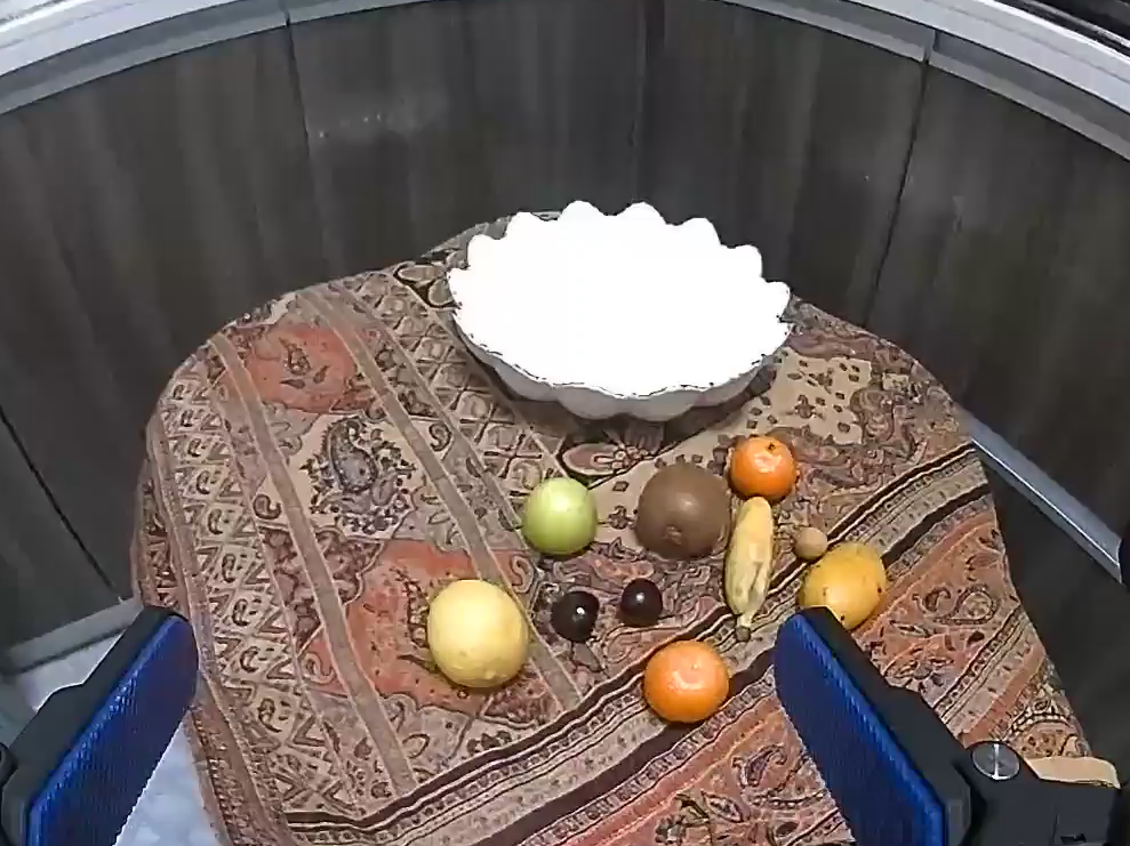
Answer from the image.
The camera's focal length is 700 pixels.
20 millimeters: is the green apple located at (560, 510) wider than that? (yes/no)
yes
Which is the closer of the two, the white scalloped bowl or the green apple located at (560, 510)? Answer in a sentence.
The green apple is nearer.
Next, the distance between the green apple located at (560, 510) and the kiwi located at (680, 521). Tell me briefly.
Around 74 millimeters.
